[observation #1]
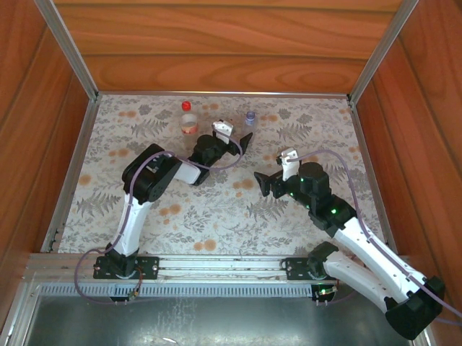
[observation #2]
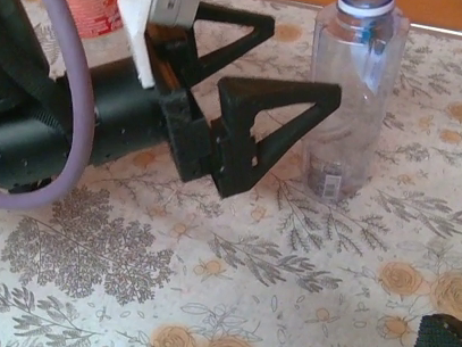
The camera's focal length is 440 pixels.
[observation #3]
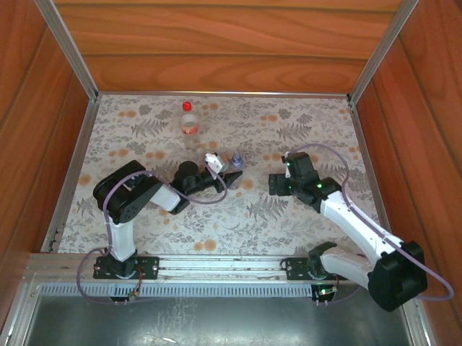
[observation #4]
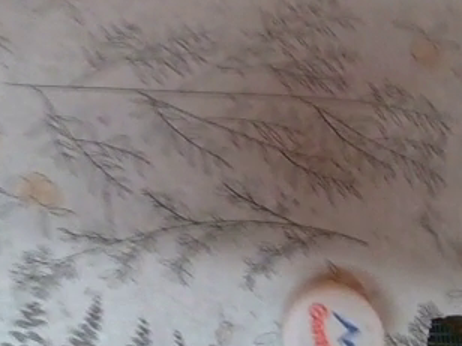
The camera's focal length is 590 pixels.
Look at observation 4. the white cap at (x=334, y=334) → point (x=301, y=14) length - 10.9 centimeters
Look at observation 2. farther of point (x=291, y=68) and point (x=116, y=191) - point (x=291, y=68)
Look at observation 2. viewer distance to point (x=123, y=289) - 33.6 centimeters
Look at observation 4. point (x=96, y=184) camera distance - 20.3 centimeters
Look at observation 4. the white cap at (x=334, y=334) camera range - 18.3 centimeters
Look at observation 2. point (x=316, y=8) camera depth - 58.4 centimeters
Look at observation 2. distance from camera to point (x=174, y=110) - 22.6 centimeters
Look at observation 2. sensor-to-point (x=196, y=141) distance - 24.4 centimeters
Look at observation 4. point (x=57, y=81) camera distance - 20.7 centimeters
